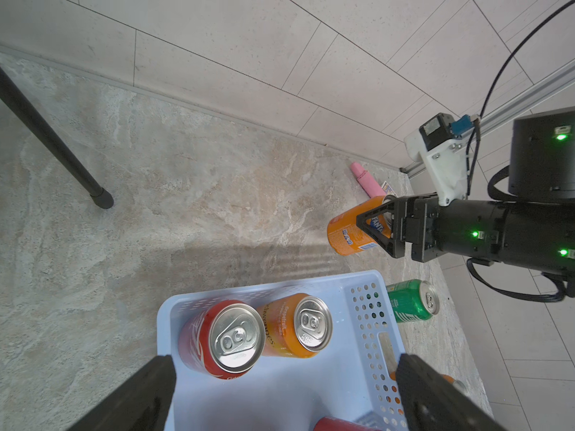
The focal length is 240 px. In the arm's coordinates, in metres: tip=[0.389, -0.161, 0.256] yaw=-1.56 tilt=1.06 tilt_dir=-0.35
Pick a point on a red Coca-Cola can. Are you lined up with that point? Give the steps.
Red Coca-Cola can: pixel (221, 340)
Spot straight below the gripper: (195, 363)
Error right in the image ≈ 0.014 m
Error up in the image ≈ 0.016 m
Image right, in the arm's axes = (cos(yaw), sin(yaw)) = (cos(-1.56), sin(-1.56)) = (0.011, -1.000)
Image up, in the arm's axes = (-sin(yaw), cos(yaw)) = (1.000, 0.011)
Move = error right * image right + error up * image up = 0.014 * (0.011, -1.000) + 0.016 * (1.000, 0.011) = (0.016, -0.014) m
Goal = tip + move = (0.389, -0.161) + (0.016, -0.014) = (0.405, -0.175) m
Distance to move = sqrt(0.016^2 + (-0.014)^2) = 0.021 m
Lined up (within 0.02 m)? 0.021 >= 0.02, so no
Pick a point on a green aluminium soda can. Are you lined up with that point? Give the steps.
Green aluminium soda can: pixel (413, 295)
Spot straight below the gripper: (195, 363)
Error right in the image ≈ 0.324 m
Error up in the image ≈ 0.091 m
Image right, in the arm's axes = (cos(yaw), sin(yaw)) = (cos(-1.56), sin(-1.56)) = (0.011, -1.000)
Image up, in the arm's axes = (-sin(yaw), cos(yaw)) = (1.000, 0.011)
Move = error right * image right + error up * image up = 0.324 * (0.011, -1.000) + 0.091 * (1.000, 0.011) = (0.095, -0.323) m
Goal = tip + move = (0.389, -0.161) + (0.095, -0.323) = (0.484, -0.484) m
Distance to move = sqrt(0.095^2 + (-0.323)^2) = 0.337 m
Lined up (within 0.02 m)? 0.337 >= 0.02, so no
